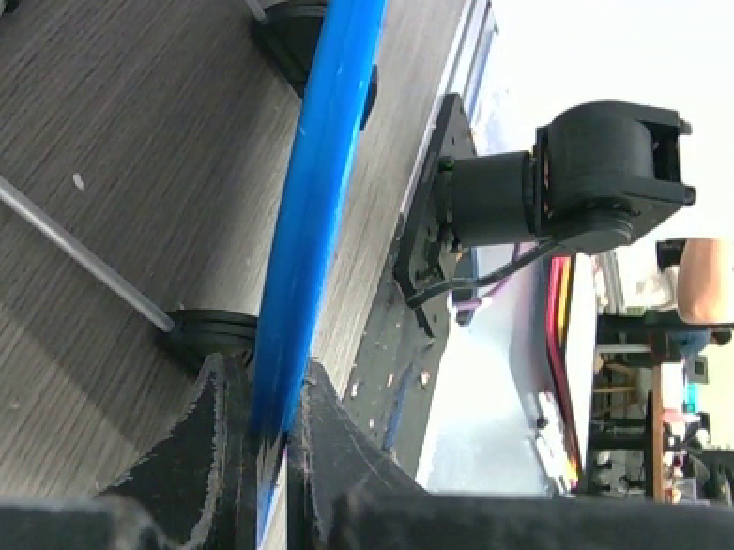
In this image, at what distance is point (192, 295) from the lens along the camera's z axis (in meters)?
0.269

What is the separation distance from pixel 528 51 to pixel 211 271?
617 millimetres

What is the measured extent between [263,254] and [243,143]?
4.8cm

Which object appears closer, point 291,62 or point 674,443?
point 291,62

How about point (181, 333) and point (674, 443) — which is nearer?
point (181, 333)

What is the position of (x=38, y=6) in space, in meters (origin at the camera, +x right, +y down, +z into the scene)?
(-0.097, -0.080, 0.209)

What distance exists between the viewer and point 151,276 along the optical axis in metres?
0.248

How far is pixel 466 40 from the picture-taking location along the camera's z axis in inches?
25.87

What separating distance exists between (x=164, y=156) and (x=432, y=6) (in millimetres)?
373

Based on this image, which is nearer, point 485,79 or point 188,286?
point 188,286

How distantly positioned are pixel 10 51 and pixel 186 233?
91mm

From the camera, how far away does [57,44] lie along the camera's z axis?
215mm

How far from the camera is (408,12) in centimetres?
52.0

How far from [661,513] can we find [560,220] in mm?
453

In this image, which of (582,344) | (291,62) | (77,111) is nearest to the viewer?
(77,111)

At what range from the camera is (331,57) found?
103 mm

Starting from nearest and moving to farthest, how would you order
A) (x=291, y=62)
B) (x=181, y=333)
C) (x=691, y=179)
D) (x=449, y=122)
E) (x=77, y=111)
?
1. (x=77, y=111)
2. (x=181, y=333)
3. (x=291, y=62)
4. (x=691, y=179)
5. (x=449, y=122)

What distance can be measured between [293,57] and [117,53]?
10.9 cm

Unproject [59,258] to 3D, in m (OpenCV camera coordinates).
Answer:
(-0.091, -0.005, 0.210)

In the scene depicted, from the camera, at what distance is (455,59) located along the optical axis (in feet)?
2.038

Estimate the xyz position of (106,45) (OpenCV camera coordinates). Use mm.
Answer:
(-86, -76, 235)

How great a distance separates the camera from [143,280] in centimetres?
24.4

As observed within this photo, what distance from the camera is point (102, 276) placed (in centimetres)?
22.5
